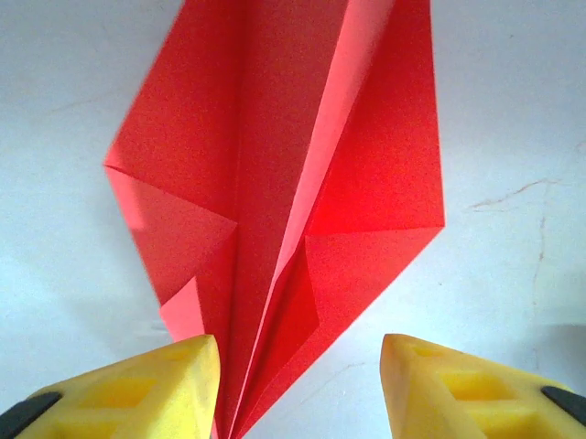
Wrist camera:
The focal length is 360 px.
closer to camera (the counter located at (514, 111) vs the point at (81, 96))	The point at (81, 96).
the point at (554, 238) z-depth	16.6 centimeters.
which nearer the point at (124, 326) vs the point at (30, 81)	The point at (30, 81).
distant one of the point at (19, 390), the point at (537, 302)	The point at (537, 302).
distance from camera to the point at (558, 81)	15.2 centimeters.
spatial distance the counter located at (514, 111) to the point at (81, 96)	17.0 centimeters.
